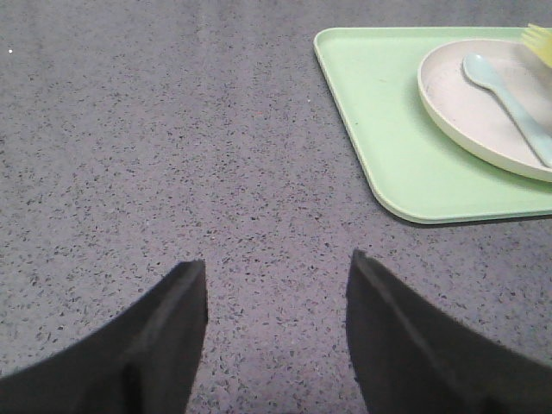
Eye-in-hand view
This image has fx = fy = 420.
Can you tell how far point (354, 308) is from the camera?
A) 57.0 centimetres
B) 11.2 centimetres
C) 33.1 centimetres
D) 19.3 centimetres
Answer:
B) 11.2 centimetres
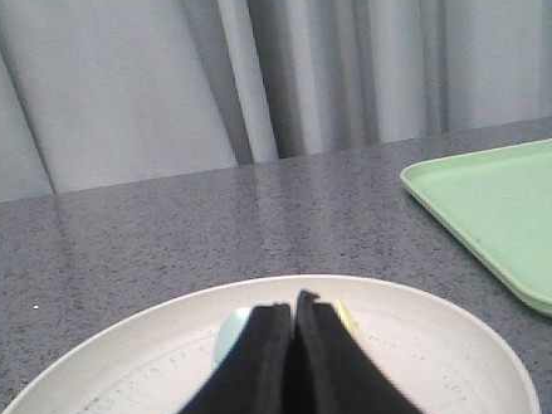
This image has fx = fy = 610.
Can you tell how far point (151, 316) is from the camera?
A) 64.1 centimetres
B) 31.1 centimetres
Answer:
B) 31.1 centimetres
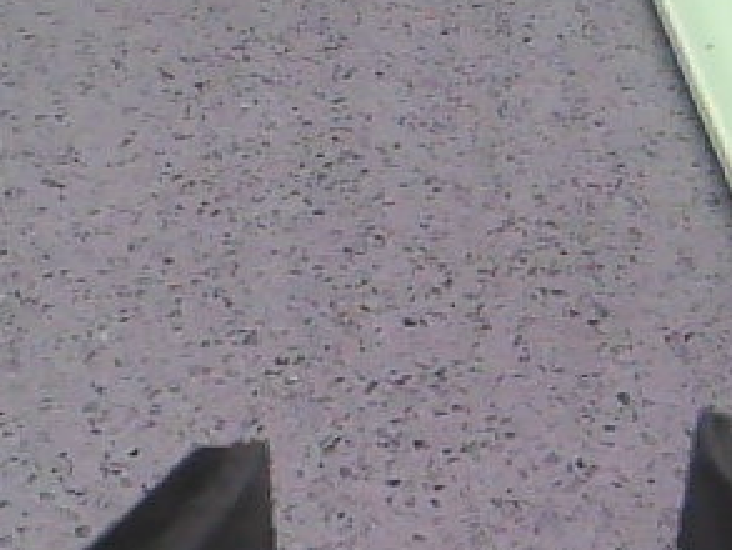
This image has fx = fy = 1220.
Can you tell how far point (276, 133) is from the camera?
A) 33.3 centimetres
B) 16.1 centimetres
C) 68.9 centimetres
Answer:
A) 33.3 centimetres
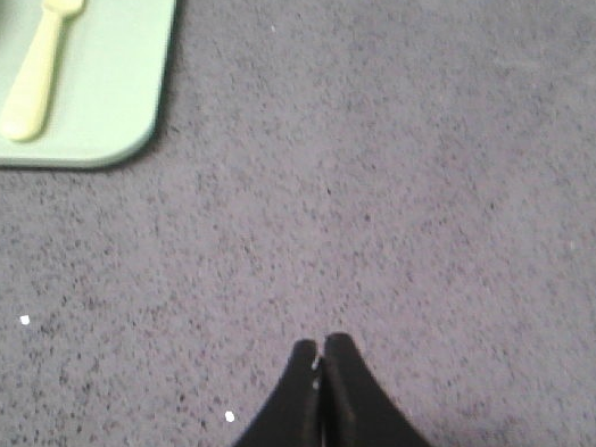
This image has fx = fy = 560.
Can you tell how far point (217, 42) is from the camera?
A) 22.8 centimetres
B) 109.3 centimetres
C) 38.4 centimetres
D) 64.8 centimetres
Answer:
C) 38.4 centimetres
